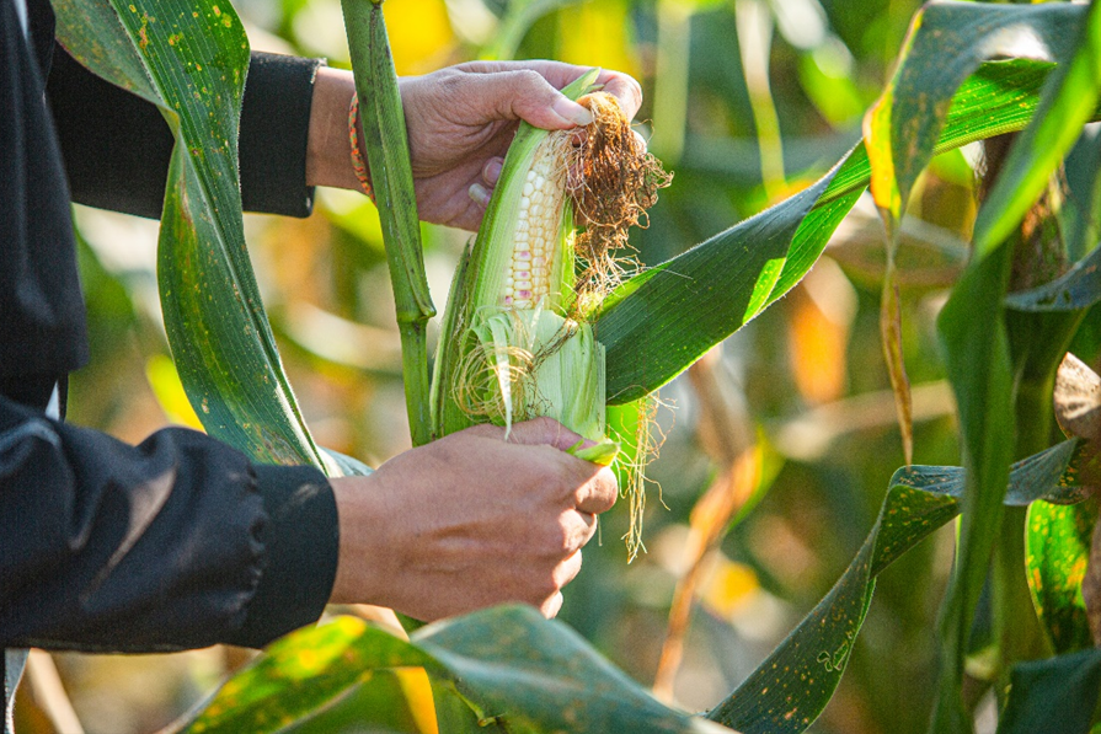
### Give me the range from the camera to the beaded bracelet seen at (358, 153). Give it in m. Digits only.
0.949

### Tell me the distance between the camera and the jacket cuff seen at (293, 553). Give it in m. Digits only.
0.740

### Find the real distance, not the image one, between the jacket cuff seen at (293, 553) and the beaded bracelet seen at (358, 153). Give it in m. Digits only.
0.290

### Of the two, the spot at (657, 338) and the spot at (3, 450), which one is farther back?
spot at (657, 338)

